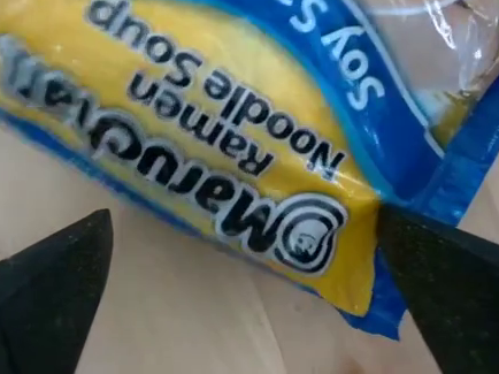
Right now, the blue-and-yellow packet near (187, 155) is 0.04 m from the gripper tips.
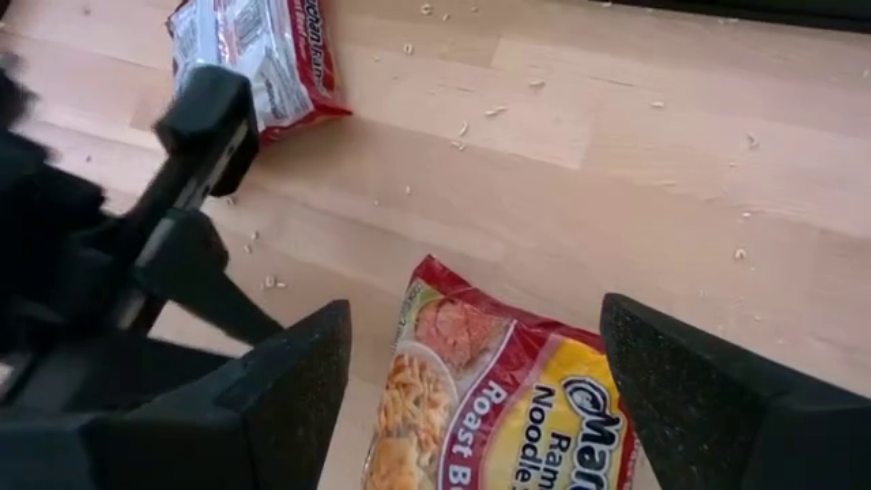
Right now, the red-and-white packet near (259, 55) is 0.21 m from the gripper tips.
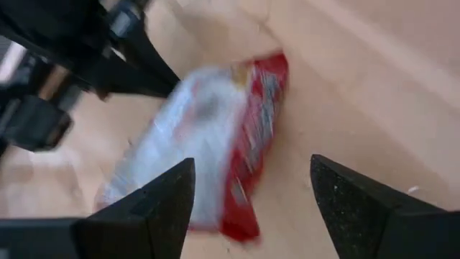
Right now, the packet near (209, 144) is 0.05 m from the gripper tips.
